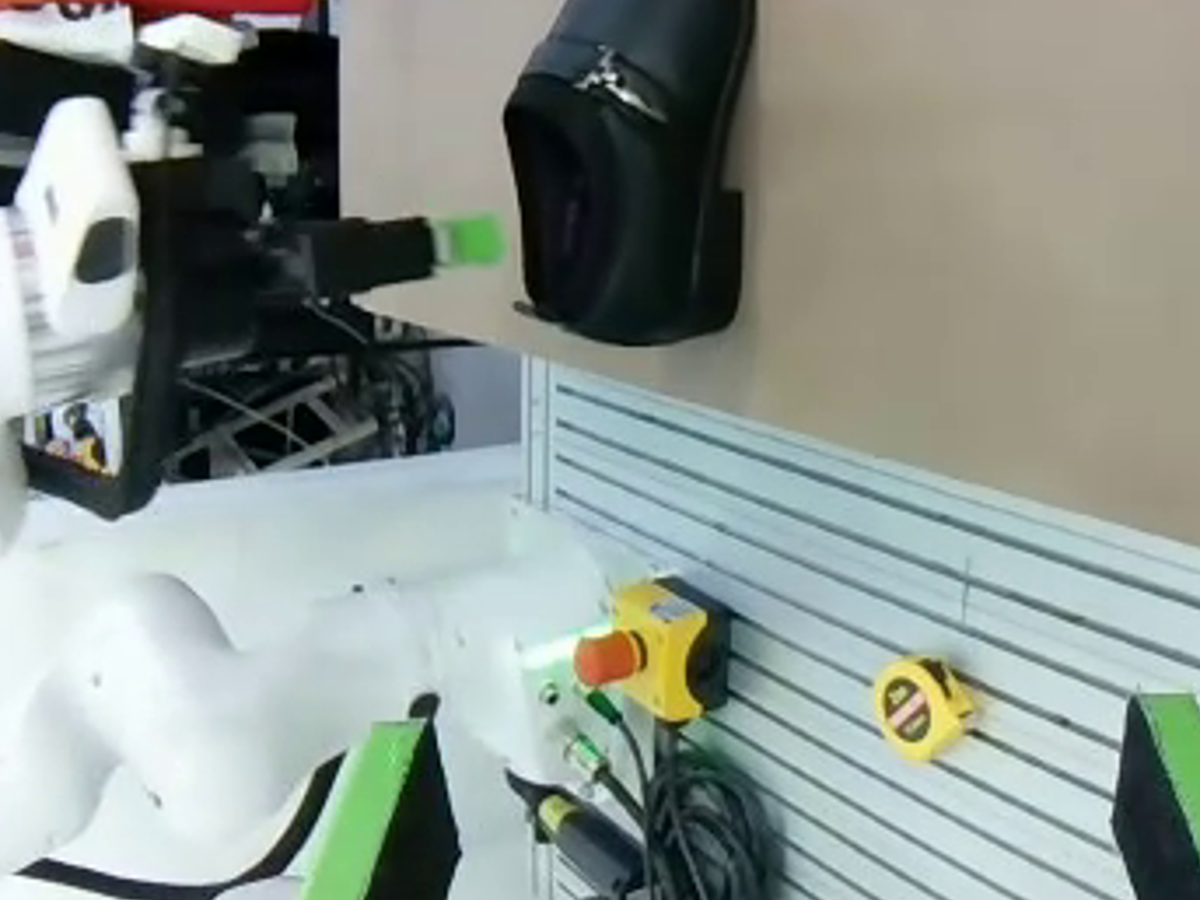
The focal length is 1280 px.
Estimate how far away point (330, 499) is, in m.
2.133
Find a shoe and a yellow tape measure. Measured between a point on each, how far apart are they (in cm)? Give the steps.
Shoe: pixel (617, 117), depth ≈ 56.4 cm
Yellow tape measure: pixel (921, 705), depth ≈ 71.5 cm
Offset across the image ≈ 34.5 cm
Depth offset = 71.5 − 56.4 = 15.1 cm
Total distance = √(offset across the image² + depth offset²) = √(34.5² + 15.1²) = 37.7 cm
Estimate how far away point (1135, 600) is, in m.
0.615
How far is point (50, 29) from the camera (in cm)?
156.9
